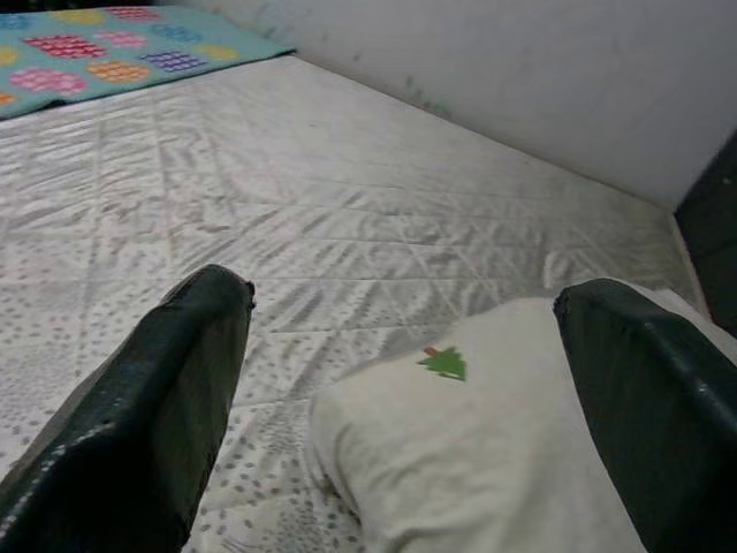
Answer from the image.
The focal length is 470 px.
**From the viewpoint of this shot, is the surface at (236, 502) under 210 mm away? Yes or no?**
No.

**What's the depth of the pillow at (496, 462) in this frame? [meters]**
Its depth is about 0.335 m.

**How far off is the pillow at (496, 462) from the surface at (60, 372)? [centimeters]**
It's about 40.6 cm.

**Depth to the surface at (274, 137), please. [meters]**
0.967 m from the camera.

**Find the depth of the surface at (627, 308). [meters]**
About 0.081 m from the camera.

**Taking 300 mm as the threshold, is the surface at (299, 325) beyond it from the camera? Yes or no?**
Yes.

